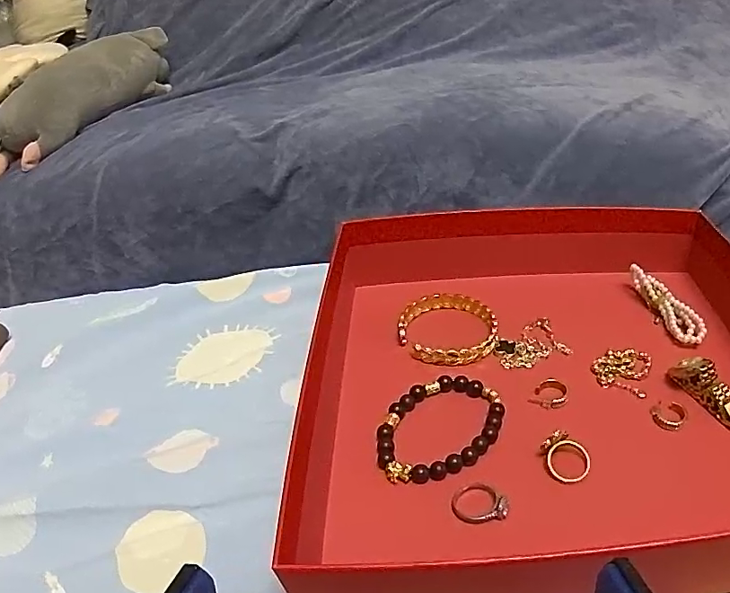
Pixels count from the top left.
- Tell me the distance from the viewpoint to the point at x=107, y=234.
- 878 millimeters
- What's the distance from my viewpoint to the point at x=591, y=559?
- 142 millimeters
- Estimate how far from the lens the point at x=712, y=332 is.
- 289 millimeters
